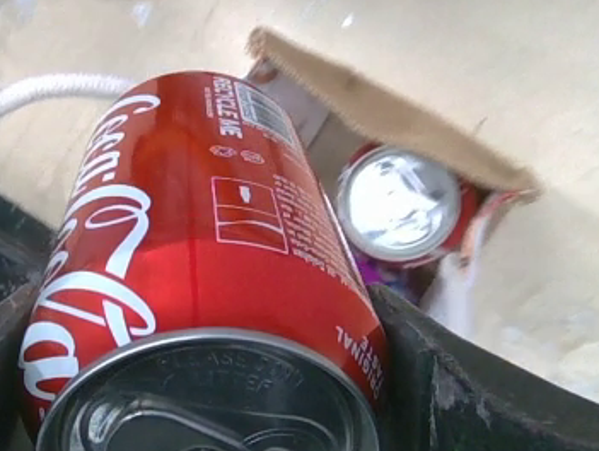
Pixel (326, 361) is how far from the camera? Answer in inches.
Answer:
It's about 4.0 inches away.
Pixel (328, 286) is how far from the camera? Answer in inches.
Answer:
It's about 4.5 inches away.
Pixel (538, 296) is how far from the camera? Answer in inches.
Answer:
It's about 16.5 inches away.
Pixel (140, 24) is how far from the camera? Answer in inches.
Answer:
It's about 18.8 inches away.
